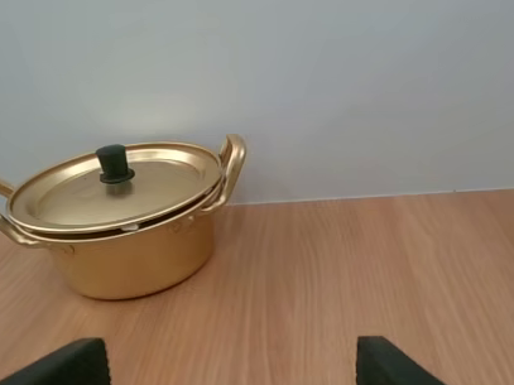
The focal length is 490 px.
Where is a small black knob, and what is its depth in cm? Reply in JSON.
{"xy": [113, 155], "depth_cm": 38.2}
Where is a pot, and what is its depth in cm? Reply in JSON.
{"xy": [120, 215], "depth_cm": 34.5}
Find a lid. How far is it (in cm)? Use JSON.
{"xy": [115, 187], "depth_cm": 39.3}
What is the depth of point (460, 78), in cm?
43.2
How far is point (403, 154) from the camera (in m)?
0.472
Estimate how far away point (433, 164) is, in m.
0.475
